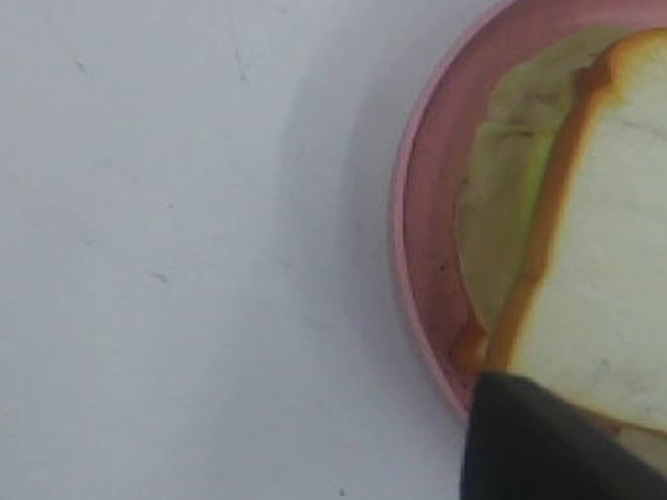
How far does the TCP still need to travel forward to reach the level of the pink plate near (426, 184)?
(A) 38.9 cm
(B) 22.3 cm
B

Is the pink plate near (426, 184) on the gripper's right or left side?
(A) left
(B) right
B

